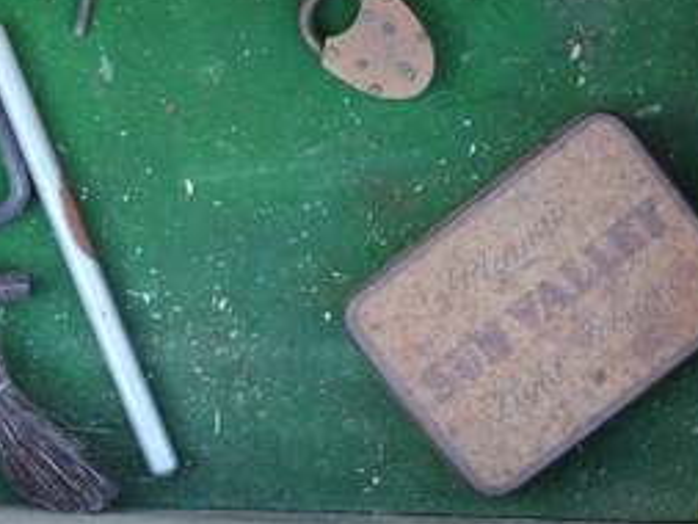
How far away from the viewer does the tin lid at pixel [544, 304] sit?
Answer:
~69.5 cm
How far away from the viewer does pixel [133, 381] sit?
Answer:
~70.7 cm
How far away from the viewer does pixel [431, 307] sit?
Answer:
~69.7 cm
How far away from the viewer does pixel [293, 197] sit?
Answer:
~71.6 cm
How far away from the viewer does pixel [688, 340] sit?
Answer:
~69.6 cm
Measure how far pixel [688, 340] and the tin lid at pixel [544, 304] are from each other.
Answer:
~4.7 cm
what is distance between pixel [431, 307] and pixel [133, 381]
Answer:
~9.9 cm
